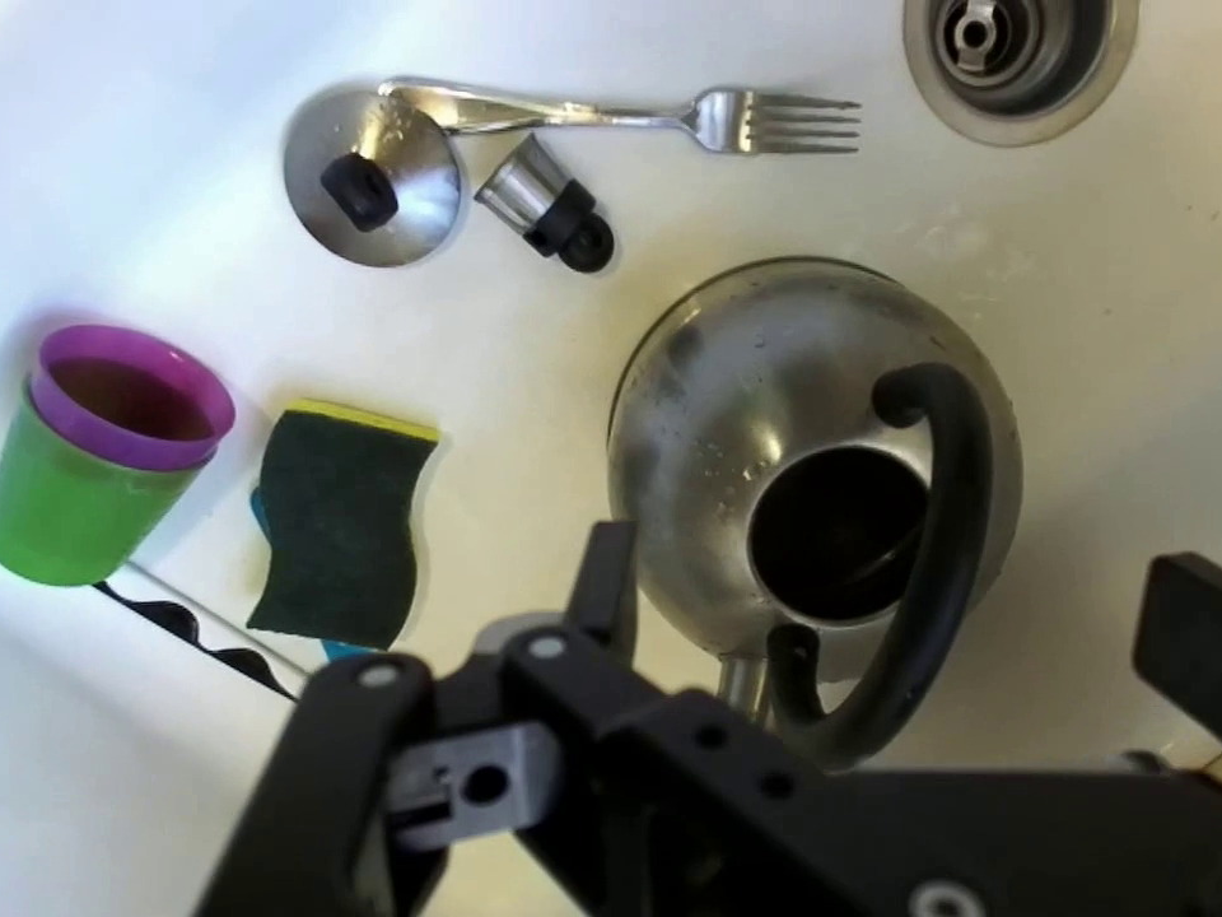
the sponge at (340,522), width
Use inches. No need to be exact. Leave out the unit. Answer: 3
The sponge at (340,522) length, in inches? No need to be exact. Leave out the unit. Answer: 5
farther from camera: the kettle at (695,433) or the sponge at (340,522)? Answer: sponge
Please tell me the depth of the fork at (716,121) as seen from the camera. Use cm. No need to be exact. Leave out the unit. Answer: 42
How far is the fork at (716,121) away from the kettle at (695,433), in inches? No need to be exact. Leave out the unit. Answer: 6
